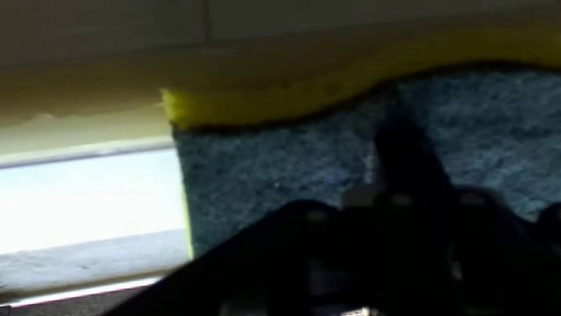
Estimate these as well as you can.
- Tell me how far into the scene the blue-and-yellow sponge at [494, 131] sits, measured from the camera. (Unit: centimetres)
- 16.3 cm
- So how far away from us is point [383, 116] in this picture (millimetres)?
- 157 mm
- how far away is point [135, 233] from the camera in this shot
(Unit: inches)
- 8.0 in
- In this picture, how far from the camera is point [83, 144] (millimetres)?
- 168 mm
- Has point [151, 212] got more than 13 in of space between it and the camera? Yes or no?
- no
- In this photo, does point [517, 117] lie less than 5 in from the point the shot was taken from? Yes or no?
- no
